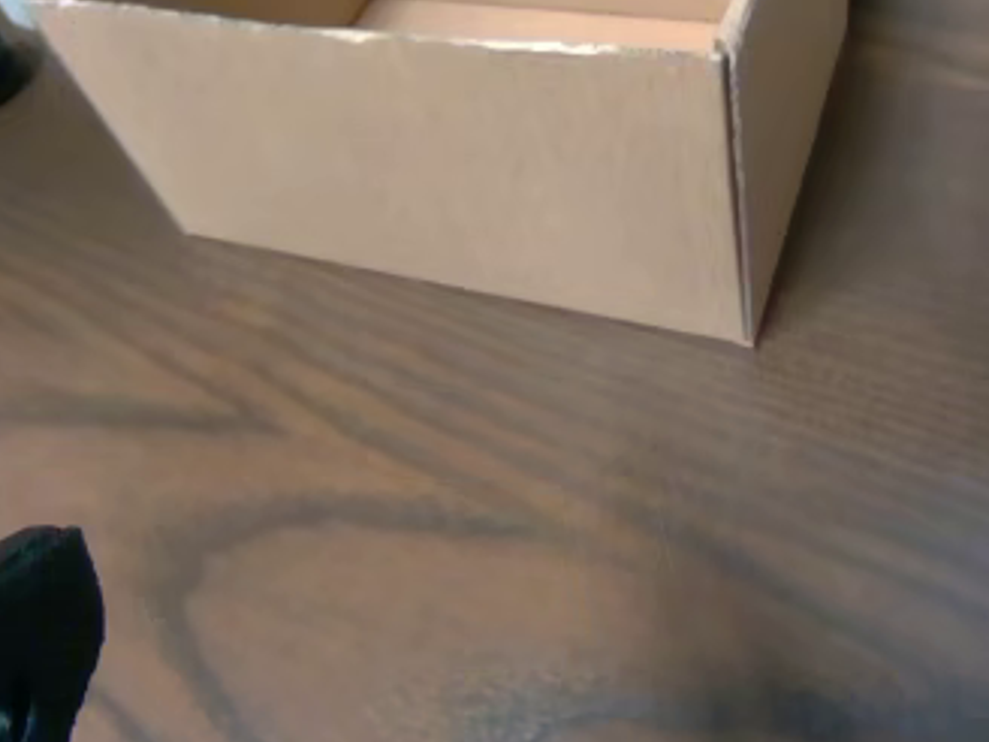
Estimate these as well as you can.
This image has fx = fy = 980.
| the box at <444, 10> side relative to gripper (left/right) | left |
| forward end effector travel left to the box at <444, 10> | 31 centimeters |
